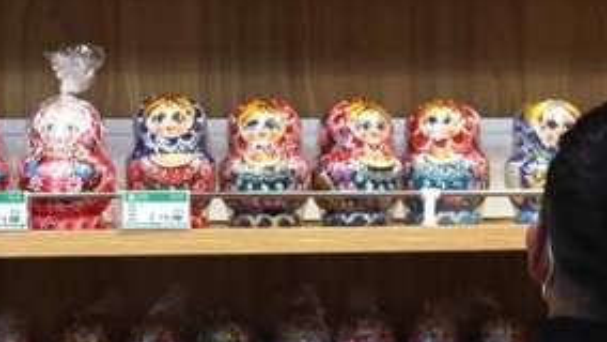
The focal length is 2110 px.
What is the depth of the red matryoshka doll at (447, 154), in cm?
253.5
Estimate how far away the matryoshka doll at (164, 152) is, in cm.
245.9
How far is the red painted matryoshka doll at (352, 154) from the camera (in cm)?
250.8
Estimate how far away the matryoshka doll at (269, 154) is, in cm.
248.0
